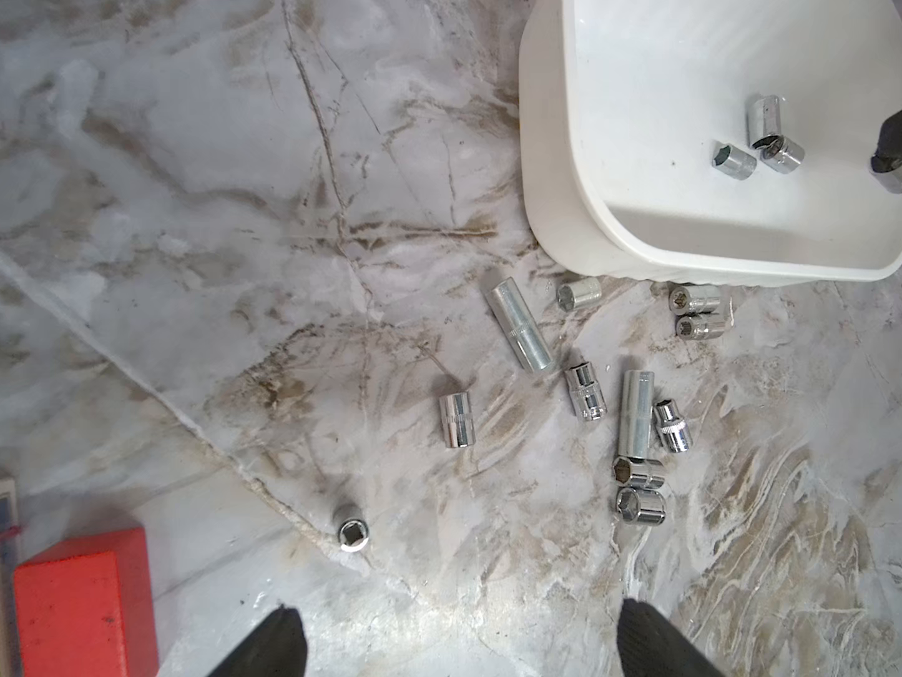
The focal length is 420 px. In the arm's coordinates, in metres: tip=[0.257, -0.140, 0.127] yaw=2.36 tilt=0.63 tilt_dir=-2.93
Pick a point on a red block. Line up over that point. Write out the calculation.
Red block: at (84, 598)
Spot straight below the gripper: (375, 512)
Error right in the picture ~ -0.103 m
Error up in the picture ~ -0.012 m
Picture right, in the arm's axes = (cos(yaw), sin(yaw)) = (cos(2.36), sin(2.36)) = (-0.710, 0.704)
Picture up, in the arm's axes = (-sin(yaw), cos(yaw)) = (-0.704, -0.710)
Move = error right * picture right + error up * picture up = -0.103 * (-0.710, 0.704) + (-0.012) * (-0.704, -0.710) = (0.082, -0.064) m
Goal = tip + move = (0.257, -0.140) + (0.082, -0.064) = (0.339, -0.204) m
Distance to move = sqrt(0.082**2 + (-0.064)**2) = 0.104 m
Lined up before moving (within 0.02 m)? 0.104 >= 0.02, so no
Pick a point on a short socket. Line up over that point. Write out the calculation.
Short socket: at (579, 377)
Spot straight below the gripper: (375, 512)
Error right in the picture ~ 0.108 m
Error up in the picture ~ 0.063 m
Picture right, in the arm's axes = (cos(yaw), sin(yaw)) = (cos(2.36), sin(2.36)) = (-0.710, 0.704)
Picture up, in the arm's axes = (-sin(yaw), cos(yaw)) = (-0.704, -0.710)
Move = error right * picture right + error up * picture up = 0.108 * (-0.710, 0.704) + 0.063 * (-0.704, -0.710) = (-0.121, 0.031) m
Goal = tip + move = (0.257, -0.140) + (-0.121, 0.031) = (0.136, -0.109) m
Distance to move = sqrt((-0.121)**2 + 0.031**2) = 0.125 m
Lined up before moving (within 0.02 m)? 0.125 >= 0.02, so no
